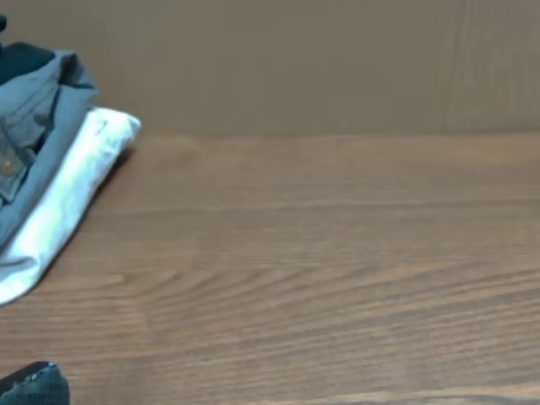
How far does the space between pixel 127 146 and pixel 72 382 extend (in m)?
0.320

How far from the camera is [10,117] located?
38.4 centimetres

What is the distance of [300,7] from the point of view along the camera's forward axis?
0.549m

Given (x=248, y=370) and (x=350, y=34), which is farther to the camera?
(x=350, y=34)

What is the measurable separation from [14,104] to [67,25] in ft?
0.630

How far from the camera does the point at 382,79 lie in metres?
0.592

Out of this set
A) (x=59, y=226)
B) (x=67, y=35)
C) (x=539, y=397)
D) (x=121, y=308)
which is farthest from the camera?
(x=67, y=35)

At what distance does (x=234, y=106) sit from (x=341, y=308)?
308mm

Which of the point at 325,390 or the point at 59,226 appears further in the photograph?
the point at 59,226

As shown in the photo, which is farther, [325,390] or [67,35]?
[67,35]

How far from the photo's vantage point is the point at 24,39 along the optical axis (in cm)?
55.9

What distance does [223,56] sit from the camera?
1.880 feet

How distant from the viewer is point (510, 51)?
580 millimetres

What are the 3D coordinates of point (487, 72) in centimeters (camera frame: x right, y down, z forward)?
(24.7, -14.7, 59.3)

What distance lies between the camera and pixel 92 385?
316mm

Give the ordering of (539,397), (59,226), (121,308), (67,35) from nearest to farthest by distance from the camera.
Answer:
(539,397)
(121,308)
(59,226)
(67,35)

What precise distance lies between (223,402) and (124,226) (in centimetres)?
20.3

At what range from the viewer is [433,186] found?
51.4 cm

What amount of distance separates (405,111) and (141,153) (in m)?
0.295

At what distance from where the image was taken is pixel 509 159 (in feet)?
1.836

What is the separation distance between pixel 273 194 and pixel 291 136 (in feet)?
0.439

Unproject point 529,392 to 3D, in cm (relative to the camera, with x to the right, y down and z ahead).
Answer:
(15.0, 11.0, 29.8)

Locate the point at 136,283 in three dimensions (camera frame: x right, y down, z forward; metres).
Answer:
(-0.092, 0.057, 0.394)
